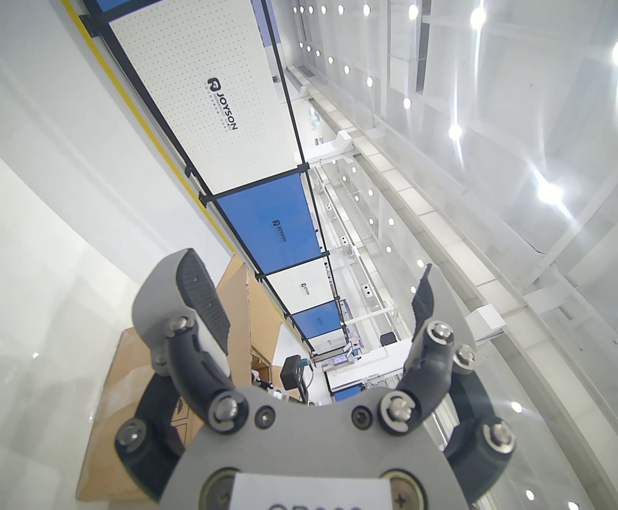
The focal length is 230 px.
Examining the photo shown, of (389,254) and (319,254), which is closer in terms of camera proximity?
(319,254)

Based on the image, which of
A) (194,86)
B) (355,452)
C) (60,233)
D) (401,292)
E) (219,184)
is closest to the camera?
(355,452)

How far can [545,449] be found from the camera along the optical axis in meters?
4.773

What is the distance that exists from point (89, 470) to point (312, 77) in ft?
38.901

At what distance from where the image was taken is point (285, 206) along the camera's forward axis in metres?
2.713

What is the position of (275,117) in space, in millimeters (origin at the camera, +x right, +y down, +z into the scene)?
(-343, -1225, 2014)

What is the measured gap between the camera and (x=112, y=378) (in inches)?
13.19

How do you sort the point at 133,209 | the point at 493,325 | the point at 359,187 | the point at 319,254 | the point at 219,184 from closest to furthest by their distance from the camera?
the point at 133,209
the point at 219,184
the point at 319,254
the point at 493,325
the point at 359,187

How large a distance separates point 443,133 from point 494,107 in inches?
64.68

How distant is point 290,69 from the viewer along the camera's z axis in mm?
9294

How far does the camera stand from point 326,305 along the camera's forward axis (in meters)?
4.501

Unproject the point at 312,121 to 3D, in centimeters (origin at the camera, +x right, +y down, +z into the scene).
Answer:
(-9.5, -523.0, 891.3)

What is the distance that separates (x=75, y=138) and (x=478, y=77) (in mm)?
6695

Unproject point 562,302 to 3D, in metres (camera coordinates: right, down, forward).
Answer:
(6.067, 1.154, 5.188)

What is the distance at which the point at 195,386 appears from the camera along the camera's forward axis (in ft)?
0.208

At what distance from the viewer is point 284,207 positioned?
2.720 meters

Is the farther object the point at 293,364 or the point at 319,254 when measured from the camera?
the point at 319,254

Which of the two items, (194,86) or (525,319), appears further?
(525,319)

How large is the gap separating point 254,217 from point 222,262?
2.162ft

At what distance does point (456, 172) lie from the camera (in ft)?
21.120

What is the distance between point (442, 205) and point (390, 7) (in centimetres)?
556.4

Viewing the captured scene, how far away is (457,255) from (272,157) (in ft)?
20.786

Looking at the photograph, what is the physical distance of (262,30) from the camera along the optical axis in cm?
157.8
